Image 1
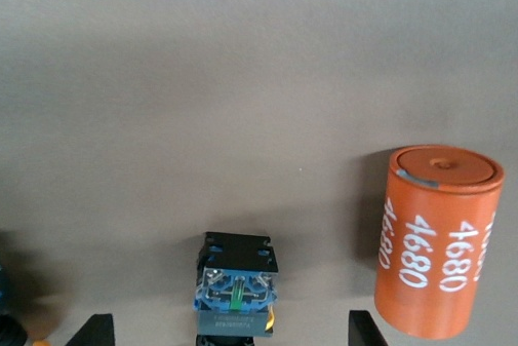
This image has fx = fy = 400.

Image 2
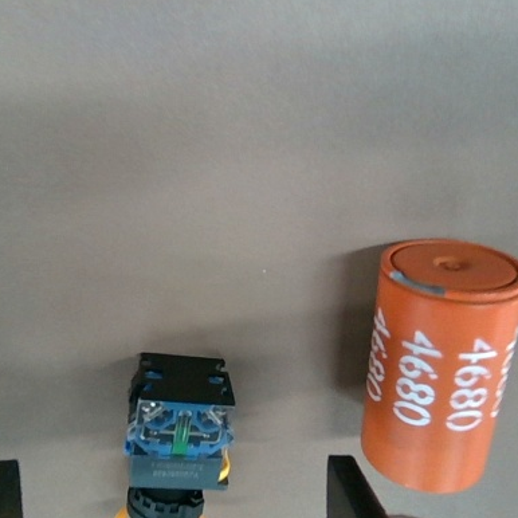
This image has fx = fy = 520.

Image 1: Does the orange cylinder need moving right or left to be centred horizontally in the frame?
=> left
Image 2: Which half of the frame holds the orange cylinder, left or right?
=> right
